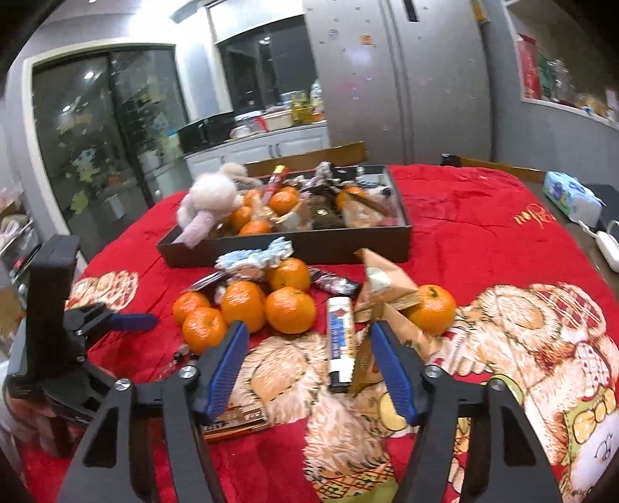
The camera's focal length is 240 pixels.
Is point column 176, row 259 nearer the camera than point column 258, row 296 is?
No

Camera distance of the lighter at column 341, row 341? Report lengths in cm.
About 15.6 centimeters

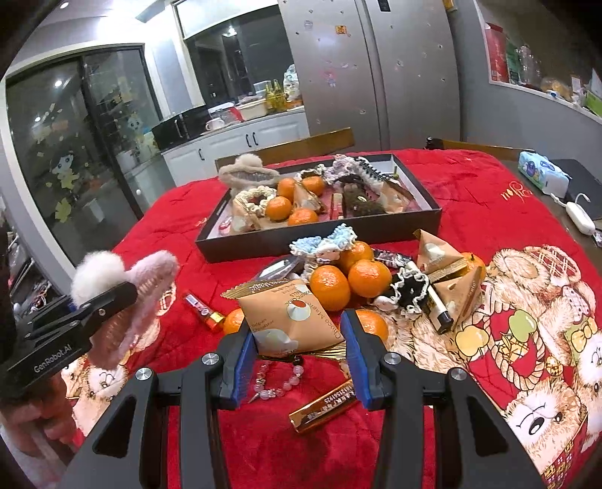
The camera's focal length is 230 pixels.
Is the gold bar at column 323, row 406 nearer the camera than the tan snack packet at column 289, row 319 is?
No

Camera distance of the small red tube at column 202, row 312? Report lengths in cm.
About 22.9 centimeters

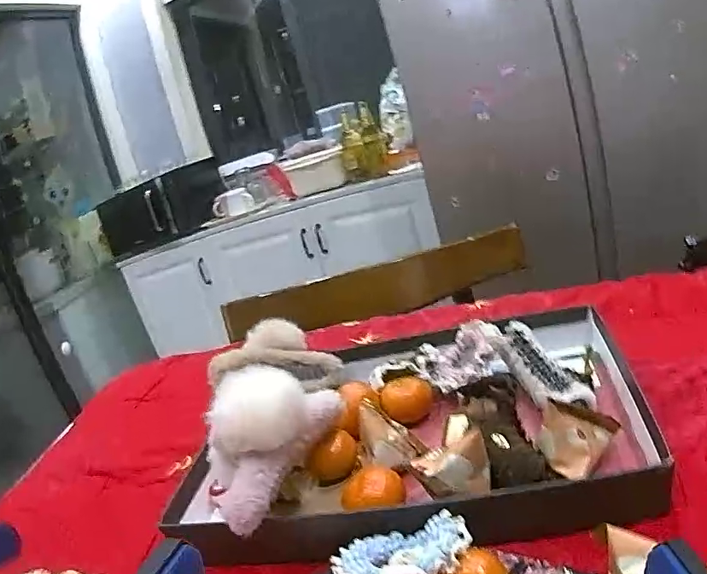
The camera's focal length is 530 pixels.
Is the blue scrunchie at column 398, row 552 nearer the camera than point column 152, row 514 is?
Yes

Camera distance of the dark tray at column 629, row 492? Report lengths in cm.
About 22.3 centimeters

